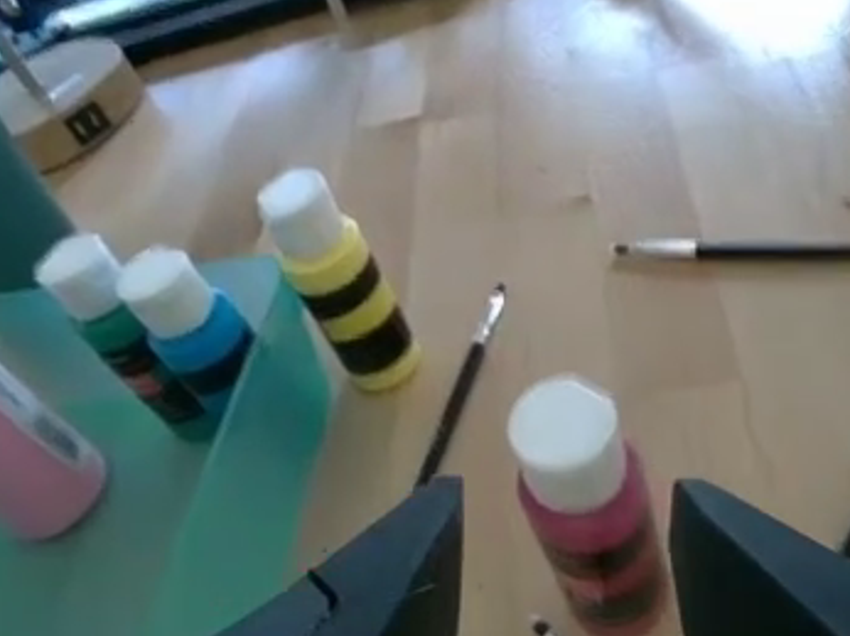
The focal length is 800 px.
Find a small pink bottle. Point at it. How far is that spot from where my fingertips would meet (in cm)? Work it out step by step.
Where the fingertips would meet: at (565, 512), depth ≈ 11.0 cm
Small pink bottle: at (578, 477), depth ≈ 18.6 cm
Forward = object depth − fingertip depth = 18.6 − 11.0 = 7.6 cm
Right of the fingertips ≈ 1.0 cm
Down from the fingertips ≈ 0.5 cm
Distance = √(forward² + right² + down²) = √(7.6² + 1.0² + 0.5²) = 7.7 cm
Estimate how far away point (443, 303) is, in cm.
37.6
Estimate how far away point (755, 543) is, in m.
0.083
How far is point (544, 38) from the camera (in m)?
0.512
